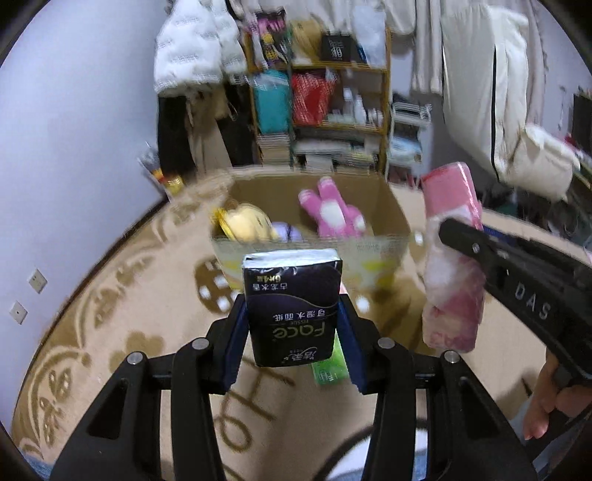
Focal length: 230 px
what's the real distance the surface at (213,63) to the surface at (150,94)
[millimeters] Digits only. 572
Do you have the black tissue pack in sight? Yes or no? yes
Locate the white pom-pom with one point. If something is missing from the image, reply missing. missing
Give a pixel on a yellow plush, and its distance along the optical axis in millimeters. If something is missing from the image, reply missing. (244,224), 252 mm
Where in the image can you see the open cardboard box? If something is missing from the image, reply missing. (392,207)
